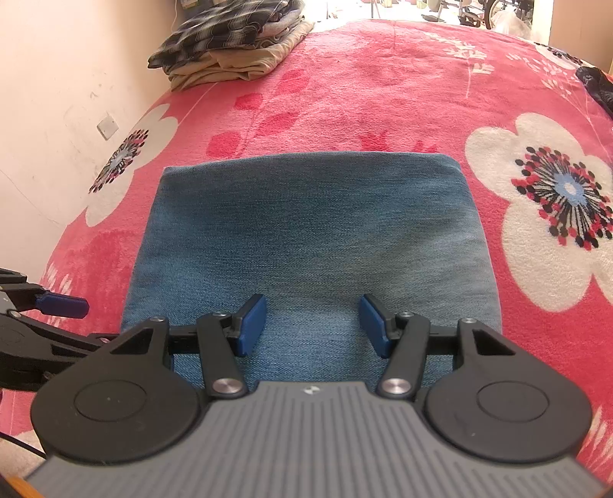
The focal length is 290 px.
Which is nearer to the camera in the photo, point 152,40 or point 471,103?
point 471,103

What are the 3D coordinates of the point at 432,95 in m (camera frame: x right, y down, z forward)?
(0.151, -0.178, 0.304)

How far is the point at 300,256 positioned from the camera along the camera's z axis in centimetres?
17.1

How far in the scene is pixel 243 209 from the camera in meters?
0.19

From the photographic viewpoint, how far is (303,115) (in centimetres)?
31.9

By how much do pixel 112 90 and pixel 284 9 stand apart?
981mm

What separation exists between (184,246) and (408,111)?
0.886ft

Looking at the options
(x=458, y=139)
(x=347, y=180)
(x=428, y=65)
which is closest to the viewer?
(x=347, y=180)

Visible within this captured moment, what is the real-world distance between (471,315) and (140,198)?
13.40 inches

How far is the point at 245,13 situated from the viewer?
0.34 metres

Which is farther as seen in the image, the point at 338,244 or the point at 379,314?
the point at 338,244

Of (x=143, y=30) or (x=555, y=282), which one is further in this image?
(x=143, y=30)

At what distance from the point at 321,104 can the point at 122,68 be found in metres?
1.17

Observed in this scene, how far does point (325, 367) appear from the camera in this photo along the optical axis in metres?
0.13

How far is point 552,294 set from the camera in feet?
0.50

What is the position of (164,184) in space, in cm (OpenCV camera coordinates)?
(-11.4, -4.2, 20.1)

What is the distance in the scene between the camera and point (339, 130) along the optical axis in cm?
29.2

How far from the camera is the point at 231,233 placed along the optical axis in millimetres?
180

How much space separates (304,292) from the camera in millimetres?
158

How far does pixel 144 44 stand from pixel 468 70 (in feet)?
4.44

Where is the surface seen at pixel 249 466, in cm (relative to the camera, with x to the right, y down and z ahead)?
(-1.0, 3.6, 3.4)

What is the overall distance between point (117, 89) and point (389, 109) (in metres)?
1.22

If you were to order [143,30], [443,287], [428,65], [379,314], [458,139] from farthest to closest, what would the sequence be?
[143,30] → [428,65] → [458,139] → [443,287] → [379,314]
